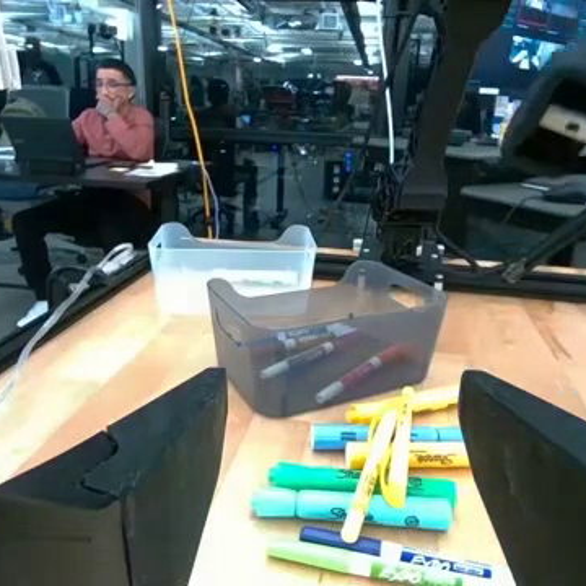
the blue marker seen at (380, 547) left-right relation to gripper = Right.
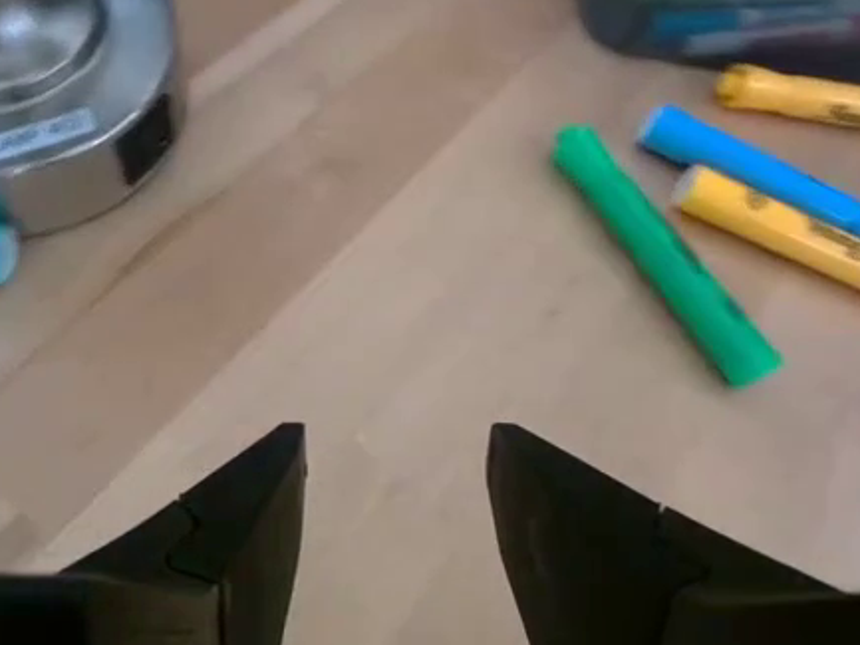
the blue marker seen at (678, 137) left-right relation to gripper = Right.
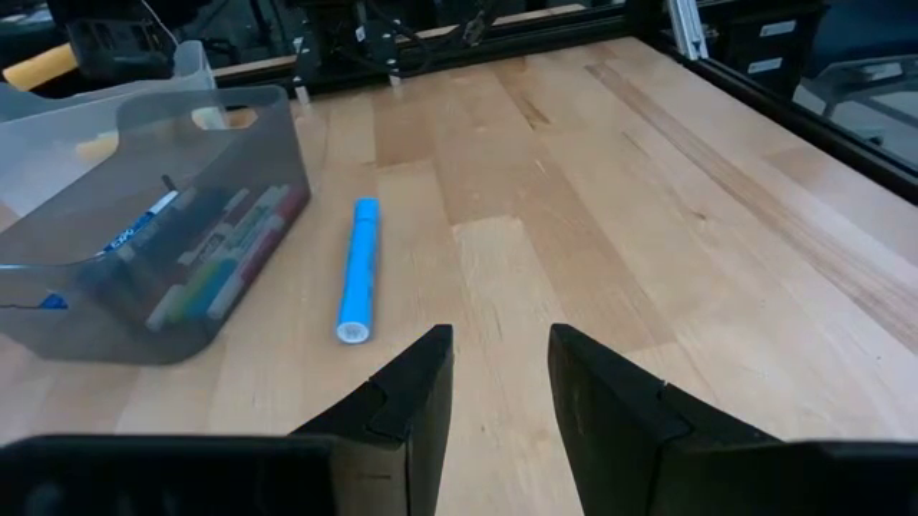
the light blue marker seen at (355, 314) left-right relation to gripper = Left.
